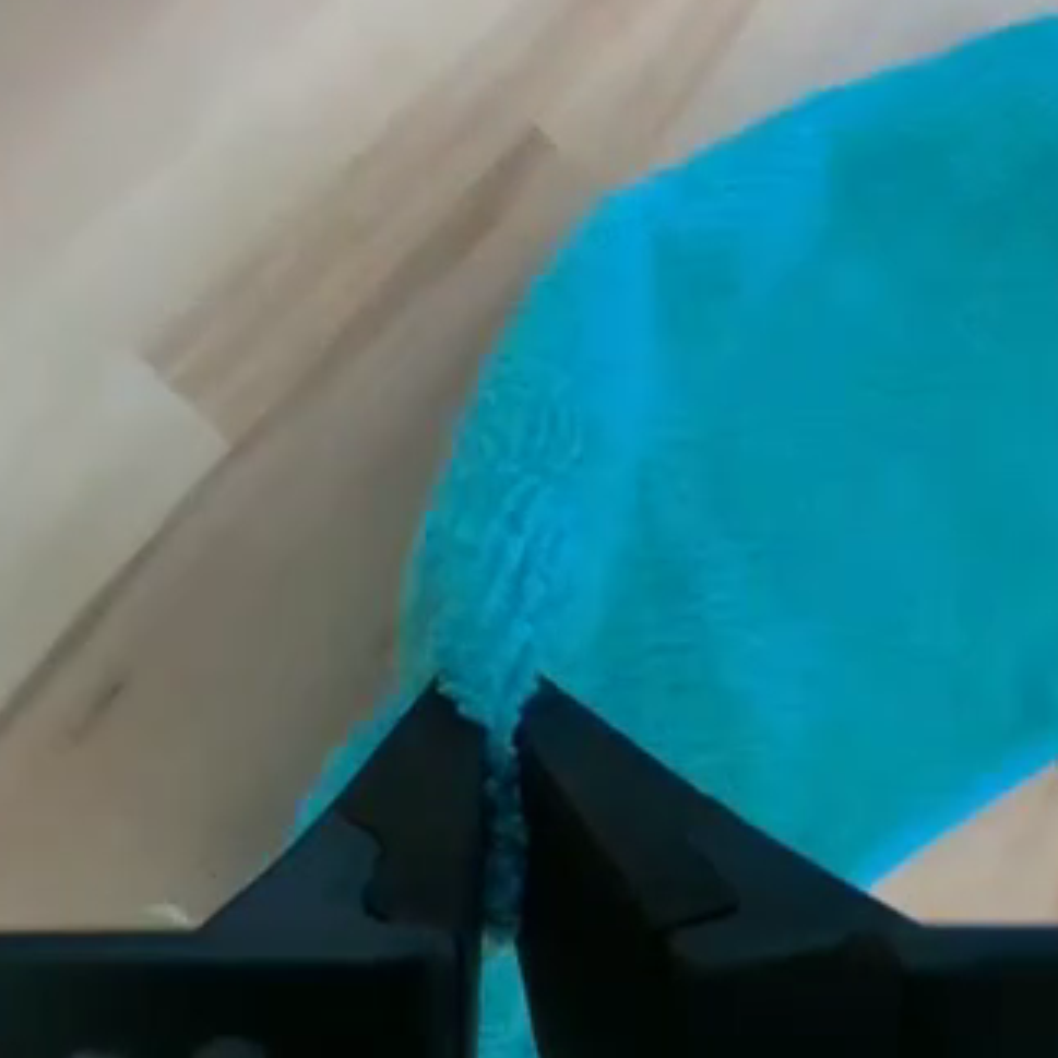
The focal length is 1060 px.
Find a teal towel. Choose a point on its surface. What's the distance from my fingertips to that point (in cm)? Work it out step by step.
Where the fingertips would meet: pixel (482, 721), depth: about 11.0 cm
Teal towel: pixel (827, 522), depth: about 22.7 cm
Ahead = object depth - fingertip depth = 22.7 - 11.0 = 11.7 cm
Right of the fingertips: about 8.5 cm
Down from the fingertips: about -2.2 cm
Straight-line distance = sqrt(ahead^2 + right^2 + down^2) = sqrt(11.7^2 + 8.5^2 + (-2.2)^2) = 14.6 cm
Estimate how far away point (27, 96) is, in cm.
18.0
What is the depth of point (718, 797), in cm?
21.6
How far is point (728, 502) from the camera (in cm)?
21.9
